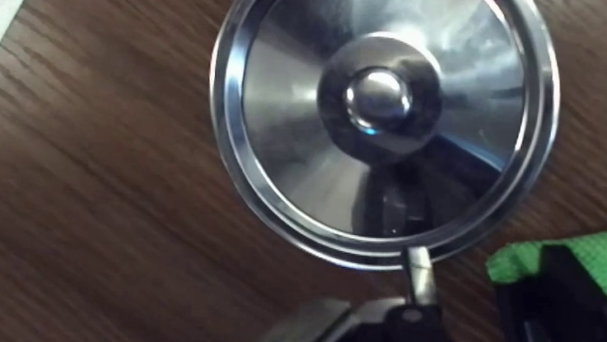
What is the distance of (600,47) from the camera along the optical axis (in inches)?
6.44

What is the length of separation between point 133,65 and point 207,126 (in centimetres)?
2.9

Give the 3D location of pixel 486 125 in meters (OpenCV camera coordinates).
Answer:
(0.052, -0.013, 0.169)

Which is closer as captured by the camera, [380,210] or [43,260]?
[380,210]

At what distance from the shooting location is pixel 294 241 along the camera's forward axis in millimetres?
187

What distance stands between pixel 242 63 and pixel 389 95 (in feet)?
0.147

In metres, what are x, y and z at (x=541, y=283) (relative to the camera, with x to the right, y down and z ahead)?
(0.062, 0.029, 0.149)

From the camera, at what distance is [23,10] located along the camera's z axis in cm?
20.7

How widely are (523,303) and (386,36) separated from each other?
3.36 inches

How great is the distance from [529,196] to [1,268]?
0.175 metres

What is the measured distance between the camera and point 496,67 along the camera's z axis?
0.549ft

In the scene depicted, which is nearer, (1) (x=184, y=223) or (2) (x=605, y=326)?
(2) (x=605, y=326)

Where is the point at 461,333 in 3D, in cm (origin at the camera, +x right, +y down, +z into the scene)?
(3.2, 3.3, 11.7)

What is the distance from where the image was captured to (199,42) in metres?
0.193

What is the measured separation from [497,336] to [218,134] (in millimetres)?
102

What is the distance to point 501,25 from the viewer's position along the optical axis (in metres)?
0.166

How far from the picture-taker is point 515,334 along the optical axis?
160mm

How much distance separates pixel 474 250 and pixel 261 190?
6.7cm

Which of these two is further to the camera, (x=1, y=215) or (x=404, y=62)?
(x=1, y=215)

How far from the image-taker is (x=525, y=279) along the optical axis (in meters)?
0.163

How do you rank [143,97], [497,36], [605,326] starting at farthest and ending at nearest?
[143,97]
[497,36]
[605,326]

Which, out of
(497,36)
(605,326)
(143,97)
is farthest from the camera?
(143,97)

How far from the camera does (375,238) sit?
0.180 m
